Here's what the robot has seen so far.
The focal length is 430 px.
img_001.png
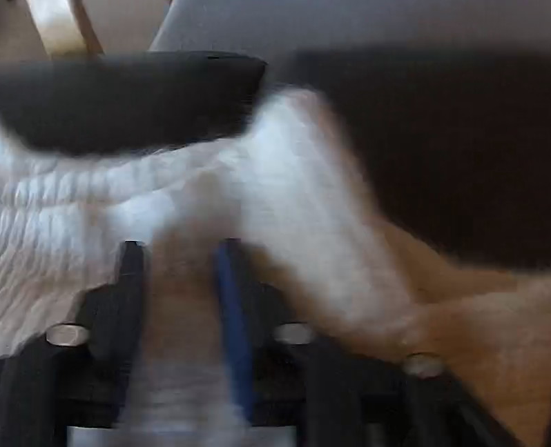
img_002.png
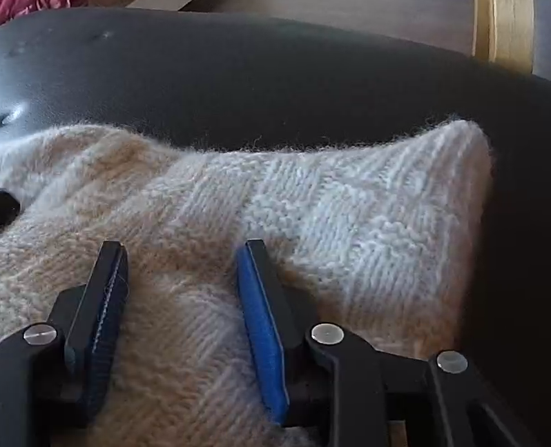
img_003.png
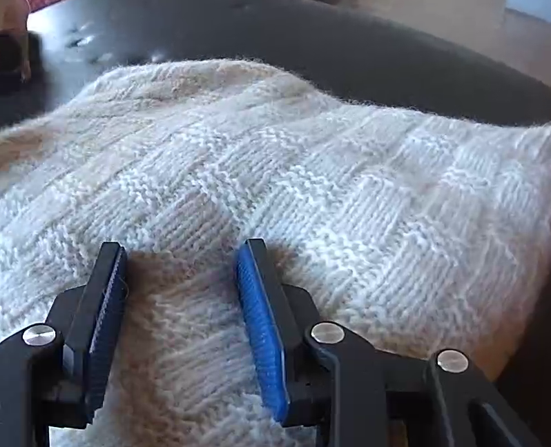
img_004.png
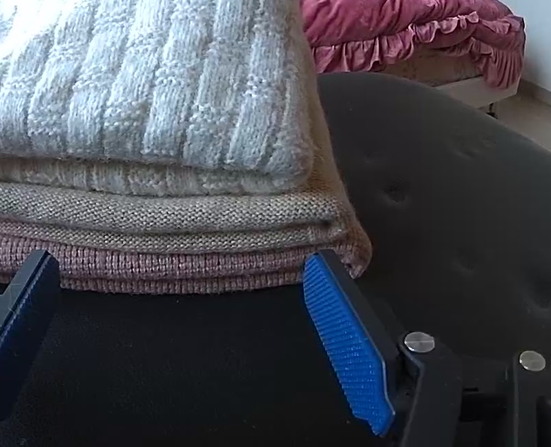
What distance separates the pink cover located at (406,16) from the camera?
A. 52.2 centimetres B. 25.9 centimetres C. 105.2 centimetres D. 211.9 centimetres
C. 105.2 centimetres
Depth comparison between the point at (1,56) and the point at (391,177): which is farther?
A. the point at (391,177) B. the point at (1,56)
A. the point at (391,177)
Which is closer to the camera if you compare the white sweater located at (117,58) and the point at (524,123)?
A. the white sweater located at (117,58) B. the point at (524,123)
A. the white sweater located at (117,58)
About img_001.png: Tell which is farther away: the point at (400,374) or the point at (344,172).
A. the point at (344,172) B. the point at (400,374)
A. the point at (344,172)
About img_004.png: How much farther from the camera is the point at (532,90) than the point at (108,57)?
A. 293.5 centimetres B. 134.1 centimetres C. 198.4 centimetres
C. 198.4 centimetres
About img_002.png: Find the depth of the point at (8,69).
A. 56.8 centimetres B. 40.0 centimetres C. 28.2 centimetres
B. 40.0 centimetres
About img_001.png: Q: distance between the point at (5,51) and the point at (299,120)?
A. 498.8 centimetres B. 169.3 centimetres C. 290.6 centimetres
B. 169.3 centimetres
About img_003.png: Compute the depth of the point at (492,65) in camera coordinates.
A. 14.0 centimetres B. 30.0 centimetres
B. 30.0 centimetres
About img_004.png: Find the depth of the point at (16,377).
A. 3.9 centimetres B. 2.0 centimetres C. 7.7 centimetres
C. 7.7 centimetres
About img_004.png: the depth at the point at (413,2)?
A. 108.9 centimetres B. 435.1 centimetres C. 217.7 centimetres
A. 108.9 centimetres
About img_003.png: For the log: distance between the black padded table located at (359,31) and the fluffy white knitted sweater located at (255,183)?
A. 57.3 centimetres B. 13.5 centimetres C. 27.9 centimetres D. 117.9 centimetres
C. 27.9 centimetres
